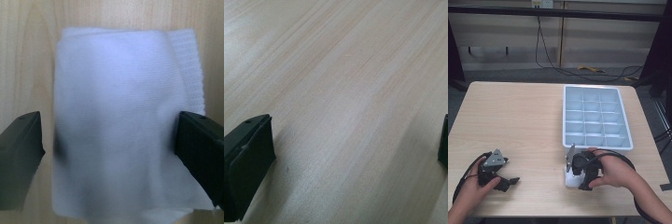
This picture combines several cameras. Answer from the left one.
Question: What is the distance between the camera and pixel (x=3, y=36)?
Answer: About 10.9 cm from the camera.

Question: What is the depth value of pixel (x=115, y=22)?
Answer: It's 11.6 cm away.

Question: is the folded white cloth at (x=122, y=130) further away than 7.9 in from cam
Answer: Nope

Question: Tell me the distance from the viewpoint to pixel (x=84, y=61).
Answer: Roughly 9.0 cm from the viewpoint.

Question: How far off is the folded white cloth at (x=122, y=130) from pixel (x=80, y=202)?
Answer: ~4.6 cm

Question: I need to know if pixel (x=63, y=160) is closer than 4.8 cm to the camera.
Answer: Nope

